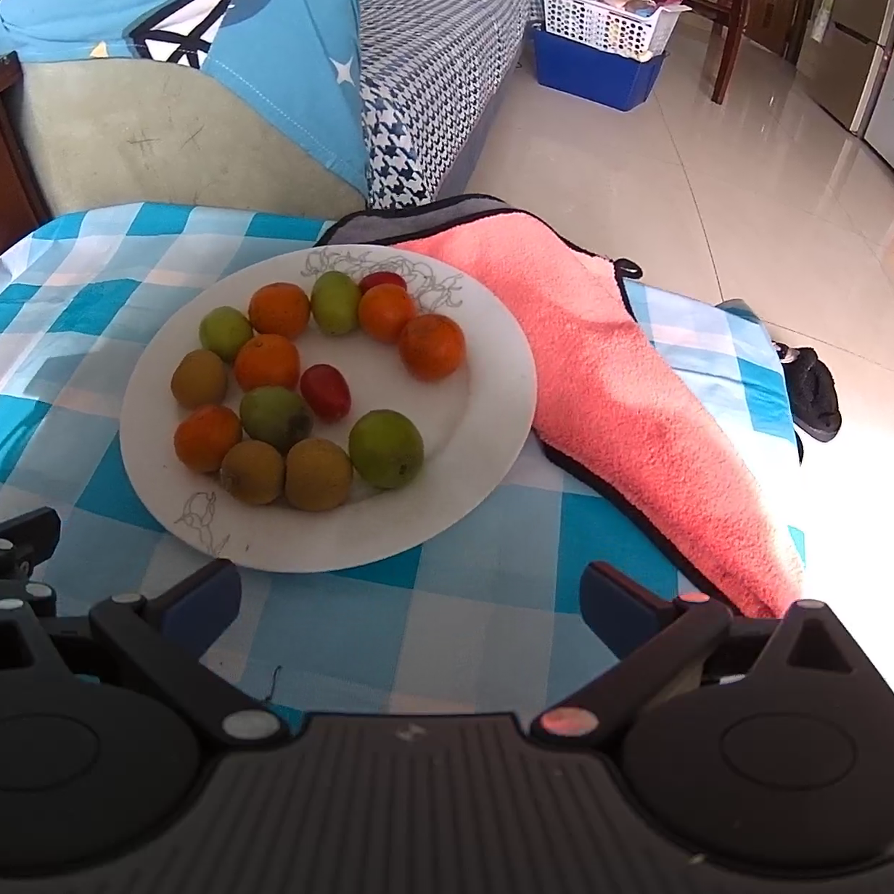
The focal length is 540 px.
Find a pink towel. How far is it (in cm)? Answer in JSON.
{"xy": [616, 411], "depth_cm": 22.7}
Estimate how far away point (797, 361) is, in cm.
61.0
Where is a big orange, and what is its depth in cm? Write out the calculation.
Location: (386, 309)
Opposite edges: (368, 334), (401, 287)
Size in the image = sqrt((401 - 368)**2 + (334 - 287)**2) = 57 px
True size ~ 2.9 cm
Distance from the camera = focal length * true size / size in the image = 540 * 2.9 / 57 = 27.5 cm
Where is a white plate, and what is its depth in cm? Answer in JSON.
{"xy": [474, 417], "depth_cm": 24.1}
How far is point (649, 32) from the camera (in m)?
1.071
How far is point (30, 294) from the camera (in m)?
0.342
